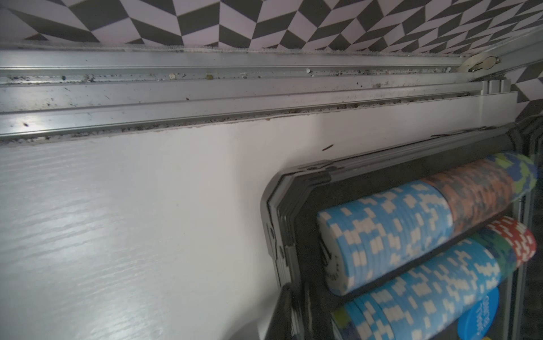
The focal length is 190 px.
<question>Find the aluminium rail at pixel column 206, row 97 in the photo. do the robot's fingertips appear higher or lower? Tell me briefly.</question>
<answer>In the photo, the robot's fingertips appear lower than the aluminium rail at pixel column 206, row 97.</answer>
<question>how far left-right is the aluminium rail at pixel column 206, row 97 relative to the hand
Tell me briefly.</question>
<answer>2.1 inches to the left, more or less.</answer>
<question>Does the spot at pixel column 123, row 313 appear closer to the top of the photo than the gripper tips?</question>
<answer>No.</answer>
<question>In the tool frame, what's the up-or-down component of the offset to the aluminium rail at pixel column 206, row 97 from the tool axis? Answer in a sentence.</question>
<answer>Jog 2.8 inches up.</answer>
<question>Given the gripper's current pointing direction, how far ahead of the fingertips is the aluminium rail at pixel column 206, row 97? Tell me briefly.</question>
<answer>3.3 inches or so.</answer>
